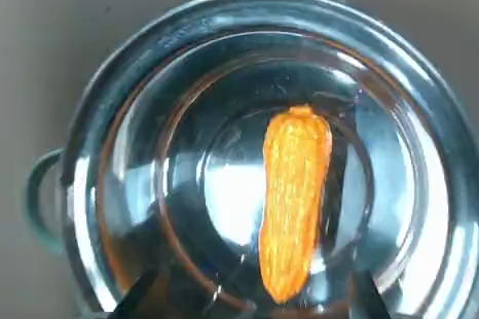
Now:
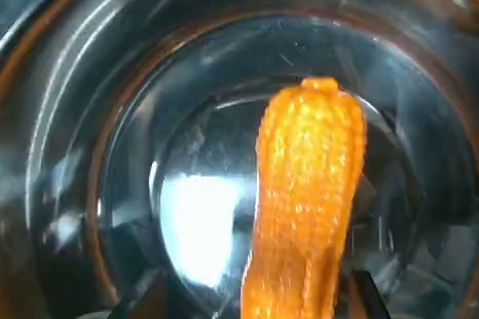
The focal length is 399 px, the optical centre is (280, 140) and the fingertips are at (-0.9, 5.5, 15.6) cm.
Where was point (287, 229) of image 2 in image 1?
[283, 202]
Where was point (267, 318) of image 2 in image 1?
[274, 254]
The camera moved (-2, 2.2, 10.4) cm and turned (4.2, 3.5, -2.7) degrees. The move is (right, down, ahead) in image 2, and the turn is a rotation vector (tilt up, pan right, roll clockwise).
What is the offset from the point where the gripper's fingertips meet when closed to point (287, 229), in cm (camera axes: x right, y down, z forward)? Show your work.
Match in image 1: (283, 202)
Lens distortion: small
With the camera's turn undone = (283, 202) rotated by (-4.2, -3.5, 2.7) degrees = (255, 232)
Parallax in x = 255 - 287 = -32 px
Pixels from centre = 255 - 280 = -25 px
Depth = (focal length · move right - pixels from centre · move ahead) / parallax = (399 · (-2) - (-25) · 10.4) / (-32) = (-798 - (-260)) / (-32) = -538 / (-32) = 16.8 cm
Right of the camera = (x - centre x) · depth / focal length = (287 - 280) · 16.8 / 399 = 0.3 cm
Down from the camera = (y - centre y) · depth / focal length = (229 - 140) · 16.8 / 399 = 3.7 cm
From the fingertips = (right, down, depth) - fingertips = (0.3, 3.7, 16.8) - (-0.9, 5.5, 15.6) = (1.2, -1.8, 1.2) cm
Would closing now pinch that exact spot? maybe
